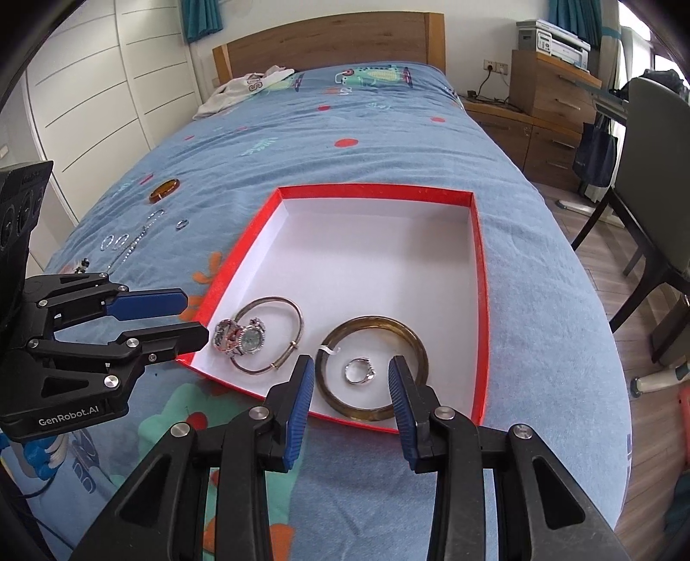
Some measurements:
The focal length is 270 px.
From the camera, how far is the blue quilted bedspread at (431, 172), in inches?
I'd say 12.8 in.

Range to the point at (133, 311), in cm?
Around 12.7 cm.

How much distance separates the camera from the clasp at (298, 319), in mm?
The camera is 207 mm from the clasp at (298, 319).

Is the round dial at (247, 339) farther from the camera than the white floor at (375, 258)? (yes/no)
No.

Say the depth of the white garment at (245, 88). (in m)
Around 1.044 m.

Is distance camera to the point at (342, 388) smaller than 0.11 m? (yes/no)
No.

